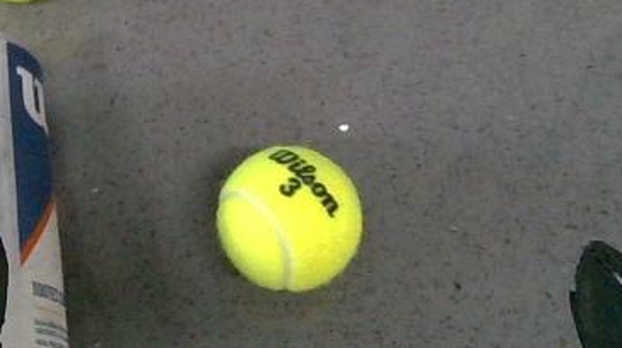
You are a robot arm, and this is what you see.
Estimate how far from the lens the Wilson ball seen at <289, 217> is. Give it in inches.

12 inches.

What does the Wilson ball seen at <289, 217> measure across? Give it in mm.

68 millimetres.

